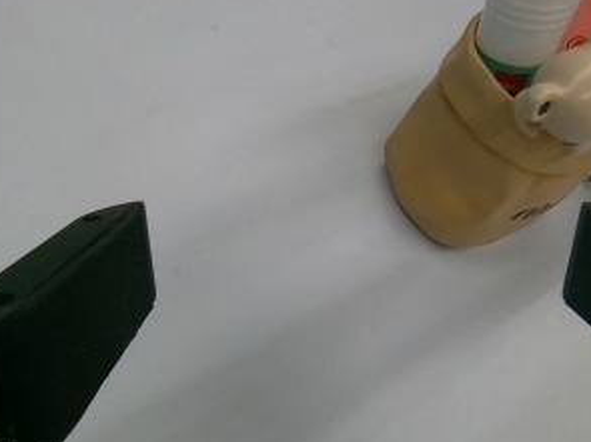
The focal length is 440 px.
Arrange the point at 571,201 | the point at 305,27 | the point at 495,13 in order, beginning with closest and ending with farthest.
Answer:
the point at 495,13 < the point at 571,201 < the point at 305,27

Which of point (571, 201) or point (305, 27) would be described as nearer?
point (571, 201)

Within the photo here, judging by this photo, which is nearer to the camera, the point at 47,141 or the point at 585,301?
the point at 585,301

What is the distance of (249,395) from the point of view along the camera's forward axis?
156 mm

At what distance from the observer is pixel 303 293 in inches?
6.89

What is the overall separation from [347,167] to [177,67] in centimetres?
9.9

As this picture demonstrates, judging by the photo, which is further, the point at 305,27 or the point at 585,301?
the point at 305,27

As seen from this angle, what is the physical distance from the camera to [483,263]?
19.1 cm

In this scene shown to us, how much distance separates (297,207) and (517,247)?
0.345ft

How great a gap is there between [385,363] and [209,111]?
0.454 feet

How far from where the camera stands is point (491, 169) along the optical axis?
0.146 meters

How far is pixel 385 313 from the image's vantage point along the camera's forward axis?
175mm

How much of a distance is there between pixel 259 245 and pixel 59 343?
0.118 metres

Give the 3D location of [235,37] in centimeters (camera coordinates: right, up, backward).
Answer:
(-3.2, 9.9, -23.5)

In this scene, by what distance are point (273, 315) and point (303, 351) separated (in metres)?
0.018

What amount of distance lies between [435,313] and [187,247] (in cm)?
10.5

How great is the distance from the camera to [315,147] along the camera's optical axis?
20.8 centimetres

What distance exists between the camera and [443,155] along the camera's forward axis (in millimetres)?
160

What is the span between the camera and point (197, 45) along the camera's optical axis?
228 mm

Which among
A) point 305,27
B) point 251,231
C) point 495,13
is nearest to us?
point 495,13

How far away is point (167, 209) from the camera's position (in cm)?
18.5

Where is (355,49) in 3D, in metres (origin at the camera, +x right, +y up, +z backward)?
(0.034, 0.098, -0.243)

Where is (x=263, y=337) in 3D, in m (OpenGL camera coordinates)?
(-0.012, -0.044, -0.165)
